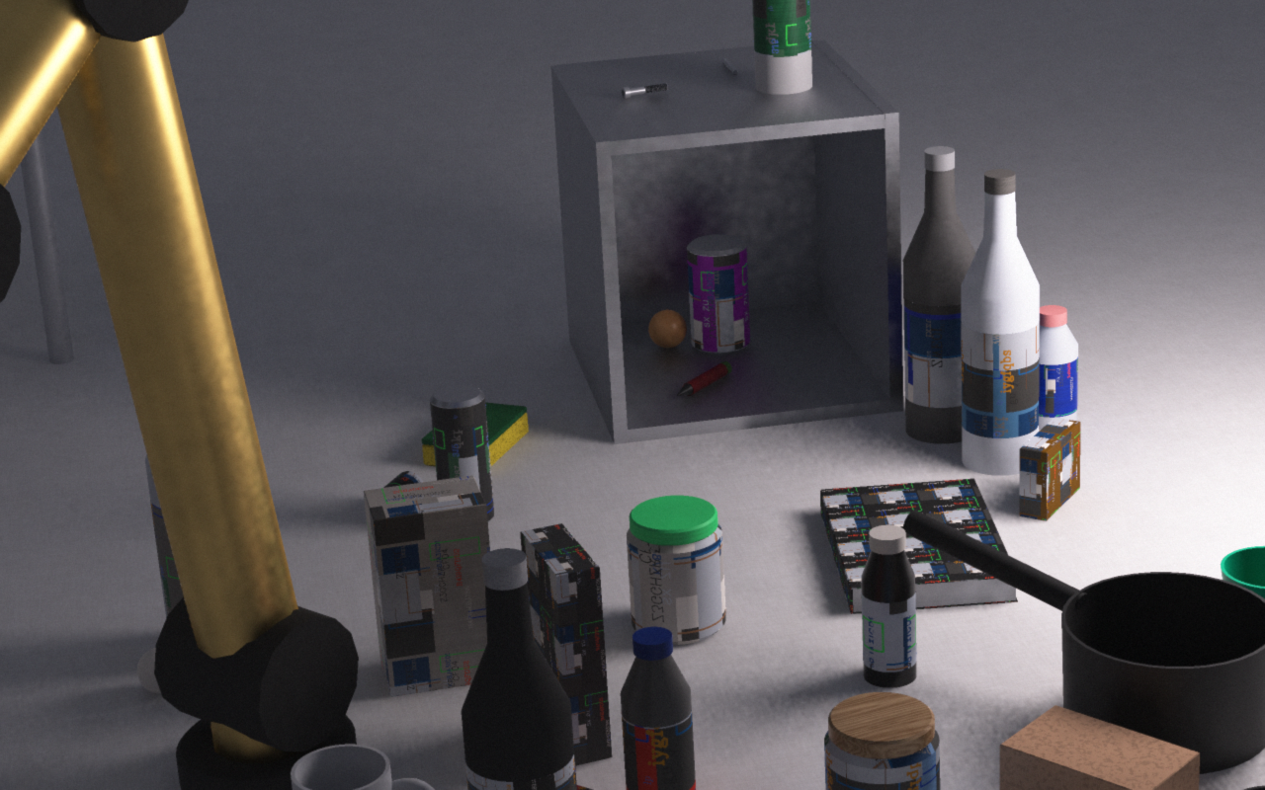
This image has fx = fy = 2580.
Distance, the box at [571, 631] to the spot at pixel [1001, 42]?
[a] 2.34 m
[b] 5.06 m

a

What's the camera depth reading for the box at [571, 631]?
[a] 2.03 m
[b] 0.94 m
[c] 4.39 m

a

Can you tell how far the bottle at [935, 308] is from the camera?
[a] 2.59 m
[b] 1.47 m
[c] 4.55 m

a

Note to self: check how much farther the spot at pixel [1001, 42] is from the camera than the can at [462, 437].
[a] 3.46 m
[b] 7.13 m
[c] 1.68 m

c

What's the camera depth reading for the spot at pixel [879, 500]?
[a] 0.64 m
[b] 1.25 m
[c] 4.83 m
[d] 2.46 m

d

Quick one: depth of the spot at pixel [1067, 465]?
[a] 1.71 m
[b] 2.48 m
[c] 1.17 m
[d] 3.61 m

b

is the spot at pixel [562, 131] further away than 2 m from cam
[a] Yes
[b] No

a

What's the distance from my viewpoint to the spot at pixel [599, 732]?
[a] 1.29 m
[b] 3.33 m
[c] 2.07 m
[d] 0.80 m

c

